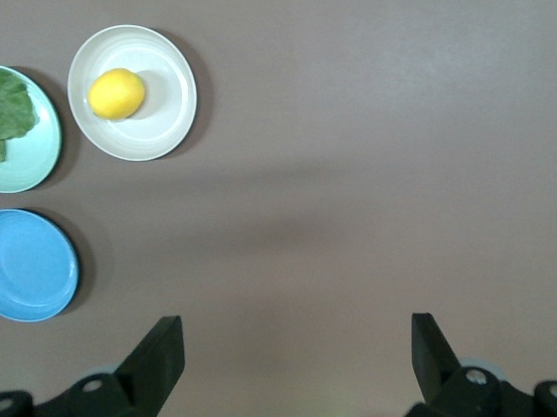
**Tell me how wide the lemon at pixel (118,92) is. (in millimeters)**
About 77 mm.

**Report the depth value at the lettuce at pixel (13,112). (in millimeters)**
About 600 mm.

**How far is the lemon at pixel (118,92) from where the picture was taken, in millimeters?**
About 538 mm.

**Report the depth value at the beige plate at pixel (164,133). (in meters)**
About 0.595 m.

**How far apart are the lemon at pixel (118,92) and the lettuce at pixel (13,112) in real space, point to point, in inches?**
About 8.1 in.

